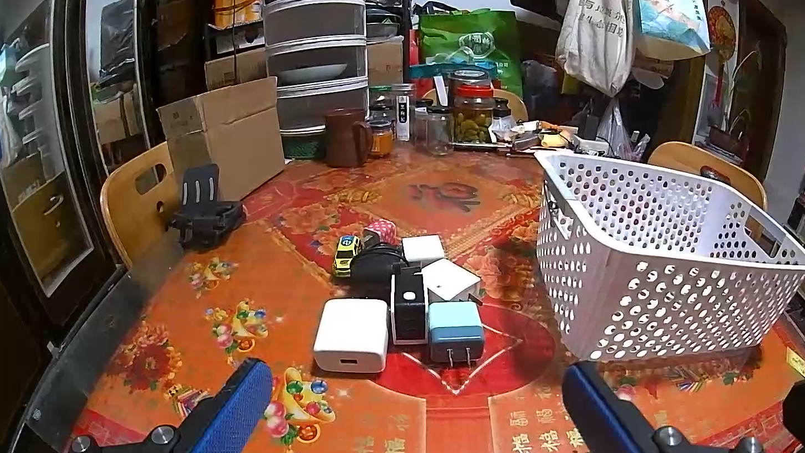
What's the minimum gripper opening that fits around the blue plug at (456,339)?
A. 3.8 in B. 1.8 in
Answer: B
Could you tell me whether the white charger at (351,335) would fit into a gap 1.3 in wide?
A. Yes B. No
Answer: B
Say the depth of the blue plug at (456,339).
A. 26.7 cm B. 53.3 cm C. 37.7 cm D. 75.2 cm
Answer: A
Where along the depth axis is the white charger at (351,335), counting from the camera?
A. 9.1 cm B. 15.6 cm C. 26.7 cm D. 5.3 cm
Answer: C
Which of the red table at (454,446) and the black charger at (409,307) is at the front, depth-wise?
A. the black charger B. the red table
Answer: B
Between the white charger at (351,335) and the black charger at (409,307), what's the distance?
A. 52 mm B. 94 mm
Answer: A
